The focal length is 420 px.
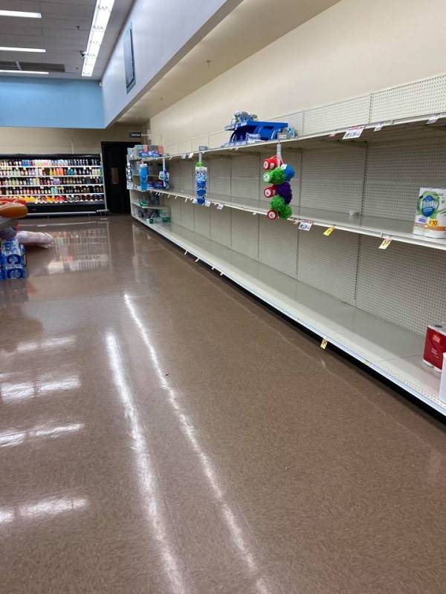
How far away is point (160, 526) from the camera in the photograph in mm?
1704

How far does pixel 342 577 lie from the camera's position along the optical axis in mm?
1477

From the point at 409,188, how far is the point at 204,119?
4874 mm

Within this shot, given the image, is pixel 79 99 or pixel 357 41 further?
pixel 79 99

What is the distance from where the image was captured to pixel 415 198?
119 inches

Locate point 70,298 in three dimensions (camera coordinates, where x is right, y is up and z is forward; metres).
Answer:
(-1.78, -0.02, 4.89)

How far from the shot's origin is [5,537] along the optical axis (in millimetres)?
1660

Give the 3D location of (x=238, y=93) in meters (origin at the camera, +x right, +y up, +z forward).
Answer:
(0.22, 2.75, 5.64)

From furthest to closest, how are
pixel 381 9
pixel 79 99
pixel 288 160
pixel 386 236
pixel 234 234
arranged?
1. pixel 79 99
2. pixel 234 234
3. pixel 288 160
4. pixel 381 9
5. pixel 386 236

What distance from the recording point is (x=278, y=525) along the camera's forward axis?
1.71 m

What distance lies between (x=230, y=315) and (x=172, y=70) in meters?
3.89

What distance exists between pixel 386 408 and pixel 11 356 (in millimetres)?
2835

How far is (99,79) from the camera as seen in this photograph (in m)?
12.8

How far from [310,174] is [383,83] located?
3.86 feet

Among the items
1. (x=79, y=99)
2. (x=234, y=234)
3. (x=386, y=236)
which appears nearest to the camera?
(x=386, y=236)

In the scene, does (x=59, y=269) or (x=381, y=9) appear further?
(x=59, y=269)

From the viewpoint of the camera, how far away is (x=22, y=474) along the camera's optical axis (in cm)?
202

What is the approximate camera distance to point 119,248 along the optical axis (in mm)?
8125

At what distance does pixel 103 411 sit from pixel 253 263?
132 inches

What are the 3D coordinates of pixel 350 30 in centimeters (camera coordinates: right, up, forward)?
(105, 220, 343)

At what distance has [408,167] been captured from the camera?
3.04m

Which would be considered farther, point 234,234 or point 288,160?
point 234,234

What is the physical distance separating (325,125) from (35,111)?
11.8m
